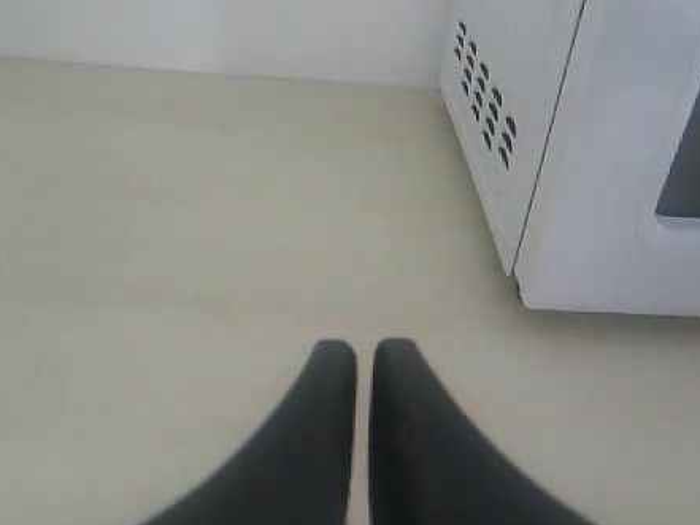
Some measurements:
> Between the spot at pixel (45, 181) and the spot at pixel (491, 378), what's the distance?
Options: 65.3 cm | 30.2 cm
30.2 cm
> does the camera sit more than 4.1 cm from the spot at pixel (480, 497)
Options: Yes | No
Yes
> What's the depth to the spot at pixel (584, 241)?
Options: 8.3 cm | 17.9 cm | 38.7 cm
38.7 cm
